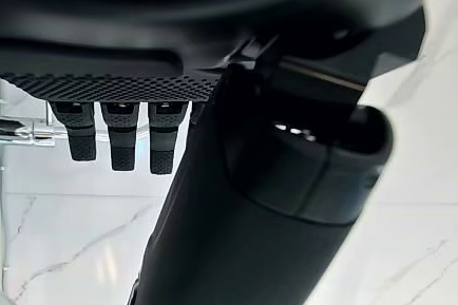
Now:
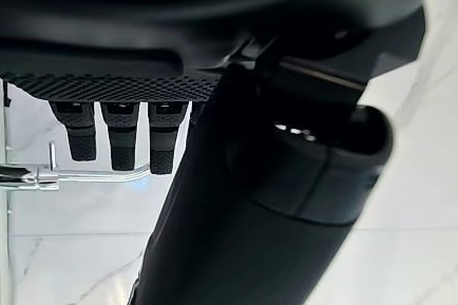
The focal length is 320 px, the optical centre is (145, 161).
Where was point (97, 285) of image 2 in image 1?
[90, 246]
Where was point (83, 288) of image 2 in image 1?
[76, 248]
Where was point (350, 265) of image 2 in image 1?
hidden
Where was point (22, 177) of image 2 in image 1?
[16, 131]
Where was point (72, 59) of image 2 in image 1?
on the gripper
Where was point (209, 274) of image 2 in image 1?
on the gripper
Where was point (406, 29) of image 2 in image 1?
on the gripper
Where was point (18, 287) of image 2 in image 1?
[11, 244]
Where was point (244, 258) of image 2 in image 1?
on the gripper
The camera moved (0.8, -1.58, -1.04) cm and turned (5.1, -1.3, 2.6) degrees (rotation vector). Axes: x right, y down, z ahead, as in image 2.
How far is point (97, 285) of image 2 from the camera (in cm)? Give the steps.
Same point in image 1: (90, 246)
Lens distortion: small
With the camera's turn undone = (90, 246) rotated by (-5.1, 1.3, -2.6) degrees = (101, 279)
Shift in y = 279 − 285 = -6 px, too small to triangulate
Depth ≈ 66.5 cm
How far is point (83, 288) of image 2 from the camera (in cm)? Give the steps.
Same point in image 1: (76, 248)
Lens distortion: small
With the camera's turn undone = (76, 248) rotated by (-5.1, 1.3, -2.6) degrees = (86, 282)
Shift in y = 282 − 288 = -6 px, too small to triangulate
Depth ≈ 65.9 cm
